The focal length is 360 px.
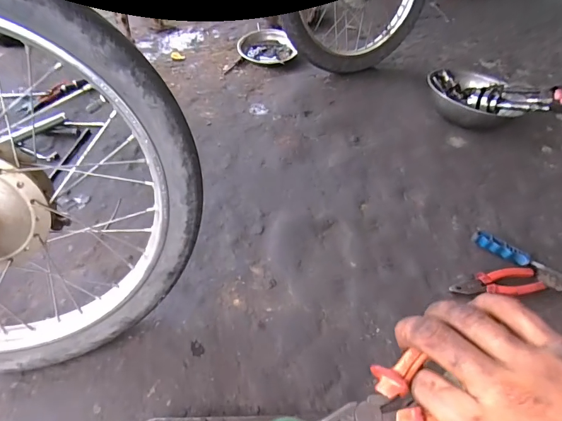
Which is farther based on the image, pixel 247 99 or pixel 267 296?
pixel 247 99

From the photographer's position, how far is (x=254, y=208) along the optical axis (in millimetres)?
793

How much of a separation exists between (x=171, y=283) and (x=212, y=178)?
351 mm

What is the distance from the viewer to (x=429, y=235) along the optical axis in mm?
776

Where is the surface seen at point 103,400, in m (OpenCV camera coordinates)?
(-0.263, 0.282, 0.514)

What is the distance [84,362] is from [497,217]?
0.865m

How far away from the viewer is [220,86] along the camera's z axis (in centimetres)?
111.5

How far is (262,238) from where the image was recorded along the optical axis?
2.437 feet

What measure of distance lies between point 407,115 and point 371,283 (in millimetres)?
551

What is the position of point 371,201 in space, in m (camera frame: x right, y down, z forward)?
(0.204, -0.019, 0.836)

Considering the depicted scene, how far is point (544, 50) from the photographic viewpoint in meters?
1.357

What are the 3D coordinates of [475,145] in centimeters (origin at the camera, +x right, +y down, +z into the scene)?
(50.9, -17.2, 98.1)

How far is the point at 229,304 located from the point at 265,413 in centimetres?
18.4

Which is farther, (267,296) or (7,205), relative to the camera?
(267,296)

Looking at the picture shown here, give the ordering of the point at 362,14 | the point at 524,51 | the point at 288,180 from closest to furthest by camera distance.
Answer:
the point at 288,180, the point at 362,14, the point at 524,51

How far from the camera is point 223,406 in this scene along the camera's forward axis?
529mm

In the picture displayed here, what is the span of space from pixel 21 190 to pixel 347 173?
0.677 m

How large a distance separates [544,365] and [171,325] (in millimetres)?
528

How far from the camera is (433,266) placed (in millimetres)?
727

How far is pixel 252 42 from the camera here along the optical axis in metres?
1.262

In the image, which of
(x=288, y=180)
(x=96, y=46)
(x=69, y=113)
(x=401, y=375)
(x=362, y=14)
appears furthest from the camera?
(x=362, y=14)

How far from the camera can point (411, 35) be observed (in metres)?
1.414
